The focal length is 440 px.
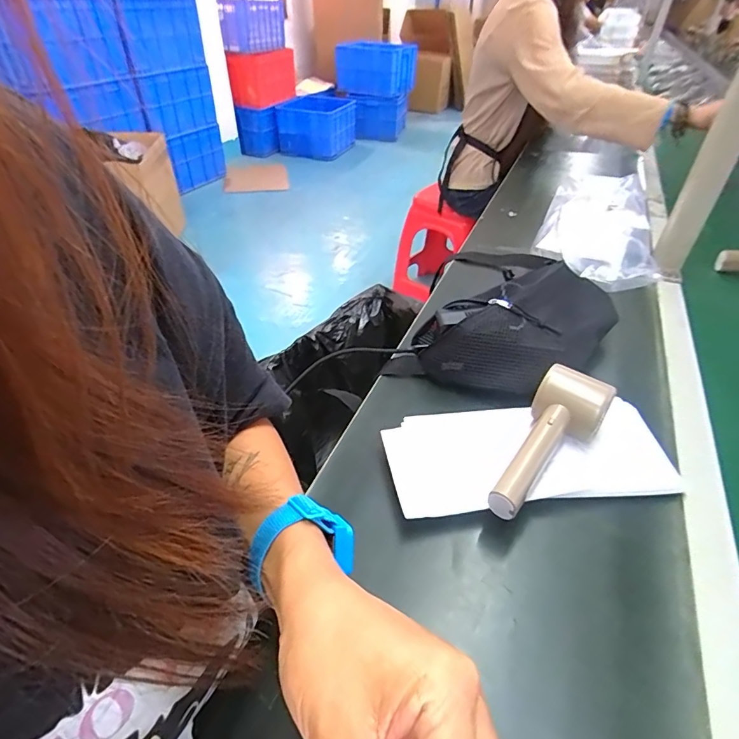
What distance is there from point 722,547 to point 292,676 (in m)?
0.354

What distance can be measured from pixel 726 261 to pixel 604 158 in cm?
66.5

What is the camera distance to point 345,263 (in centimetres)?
234.0

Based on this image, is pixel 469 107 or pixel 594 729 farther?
pixel 469 107

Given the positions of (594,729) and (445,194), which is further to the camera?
(445,194)

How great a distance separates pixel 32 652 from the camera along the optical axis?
0.465 ft

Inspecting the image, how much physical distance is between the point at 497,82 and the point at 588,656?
1380 millimetres

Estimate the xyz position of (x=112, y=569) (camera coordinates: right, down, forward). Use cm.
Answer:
(-9.7, 7.5, 16.6)

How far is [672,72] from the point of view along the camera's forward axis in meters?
2.027

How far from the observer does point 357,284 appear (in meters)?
2.310

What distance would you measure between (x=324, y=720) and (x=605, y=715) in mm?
219

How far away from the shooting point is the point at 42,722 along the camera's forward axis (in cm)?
14.3

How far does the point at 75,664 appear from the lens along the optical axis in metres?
0.151

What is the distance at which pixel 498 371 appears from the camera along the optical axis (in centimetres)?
47.4

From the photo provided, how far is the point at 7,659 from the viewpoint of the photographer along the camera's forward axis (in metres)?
0.137

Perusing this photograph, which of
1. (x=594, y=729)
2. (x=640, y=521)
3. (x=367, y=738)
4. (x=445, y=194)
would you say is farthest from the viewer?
(x=445, y=194)

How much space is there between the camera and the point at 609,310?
1.762 feet

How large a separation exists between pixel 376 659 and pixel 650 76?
291.3 centimetres

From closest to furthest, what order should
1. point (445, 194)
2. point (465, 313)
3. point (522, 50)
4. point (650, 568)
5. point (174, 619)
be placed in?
point (174, 619), point (650, 568), point (465, 313), point (522, 50), point (445, 194)

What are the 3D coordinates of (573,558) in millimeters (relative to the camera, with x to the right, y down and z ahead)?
(160, 148, 344)

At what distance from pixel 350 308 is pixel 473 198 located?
0.792 m

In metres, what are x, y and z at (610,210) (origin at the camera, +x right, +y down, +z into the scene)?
(0.368, -0.244, 0.672)

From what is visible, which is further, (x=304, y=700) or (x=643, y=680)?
(x=643, y=680)
